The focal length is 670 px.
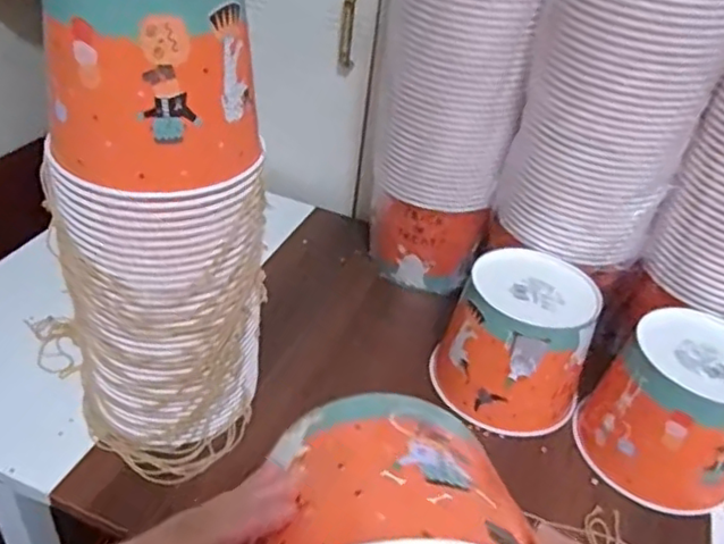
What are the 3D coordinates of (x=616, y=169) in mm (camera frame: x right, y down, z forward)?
(258, -103, 701)

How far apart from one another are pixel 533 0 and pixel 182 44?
1.222 feet

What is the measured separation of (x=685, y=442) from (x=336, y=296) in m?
0.434

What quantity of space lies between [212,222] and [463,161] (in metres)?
0.361

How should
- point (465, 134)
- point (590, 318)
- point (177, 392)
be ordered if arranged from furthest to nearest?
1. point (465, 134)
2. point (590, 318)
3. point (177, 392)

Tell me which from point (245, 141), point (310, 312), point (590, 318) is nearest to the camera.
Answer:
point (245, 141)

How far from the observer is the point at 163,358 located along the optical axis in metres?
0.572

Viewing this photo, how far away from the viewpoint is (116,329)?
0.557 metres

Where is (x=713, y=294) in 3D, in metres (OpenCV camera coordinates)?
(0.359, 0.025, 0.703)

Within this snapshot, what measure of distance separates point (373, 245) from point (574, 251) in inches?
11.44

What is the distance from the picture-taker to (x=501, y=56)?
69.8 cm

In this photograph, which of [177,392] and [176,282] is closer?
[176,282]

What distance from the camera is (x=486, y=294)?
688mm

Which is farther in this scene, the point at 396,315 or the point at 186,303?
the point at 396,315

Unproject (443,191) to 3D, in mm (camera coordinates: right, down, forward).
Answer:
(95, -94, 807)

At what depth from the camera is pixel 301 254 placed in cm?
92.6

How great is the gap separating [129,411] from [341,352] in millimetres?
261

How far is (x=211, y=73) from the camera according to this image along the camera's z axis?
46.5 cm

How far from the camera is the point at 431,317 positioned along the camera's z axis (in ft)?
2.823

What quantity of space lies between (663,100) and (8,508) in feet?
2.565

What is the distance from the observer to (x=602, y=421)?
67.4 centimetres

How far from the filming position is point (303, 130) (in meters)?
1.479

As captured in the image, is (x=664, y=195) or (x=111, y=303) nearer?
(x=111, y=303)
